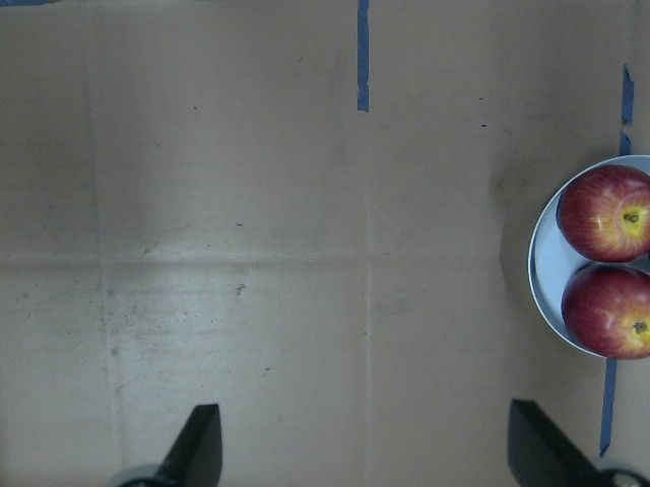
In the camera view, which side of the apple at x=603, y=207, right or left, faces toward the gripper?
Left.

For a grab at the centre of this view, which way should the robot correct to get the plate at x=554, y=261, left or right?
Right.

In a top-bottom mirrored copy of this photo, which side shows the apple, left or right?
Right.

